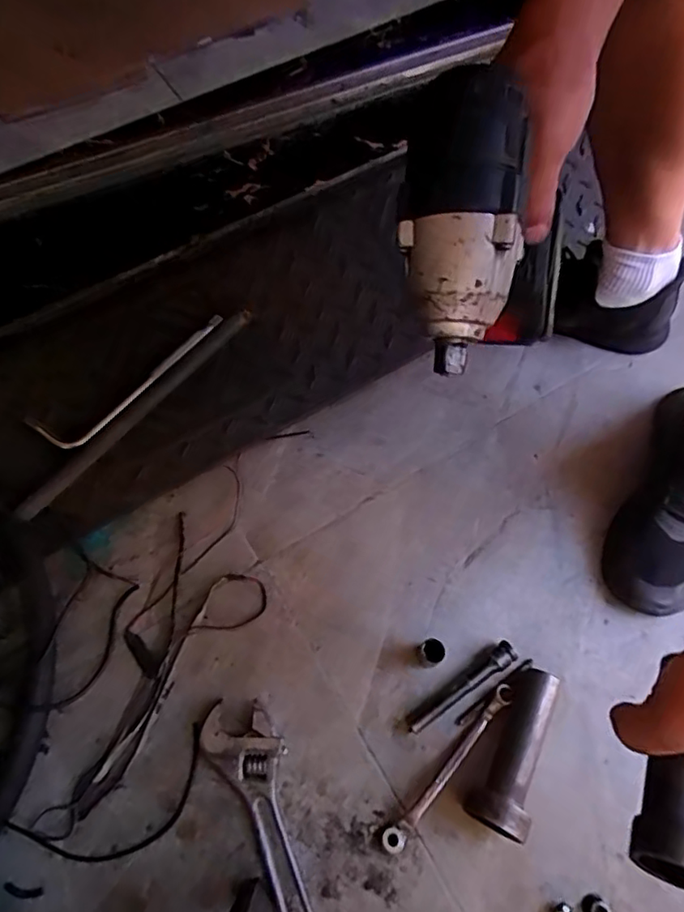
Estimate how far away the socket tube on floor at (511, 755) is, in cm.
53.6
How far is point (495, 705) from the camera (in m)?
0.544
